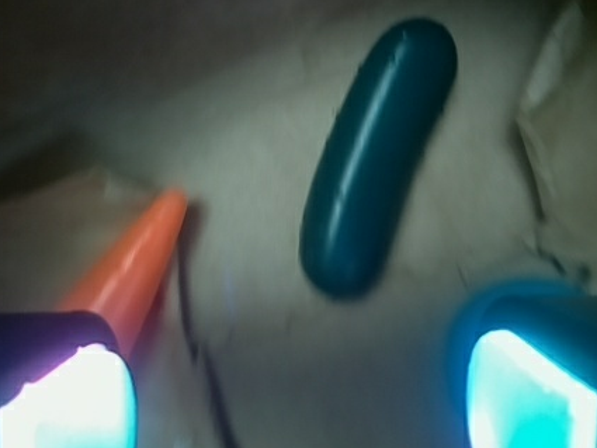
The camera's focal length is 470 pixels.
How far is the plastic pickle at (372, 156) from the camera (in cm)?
11.9
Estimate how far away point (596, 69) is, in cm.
12.0
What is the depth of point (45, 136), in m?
0.135
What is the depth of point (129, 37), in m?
0.124
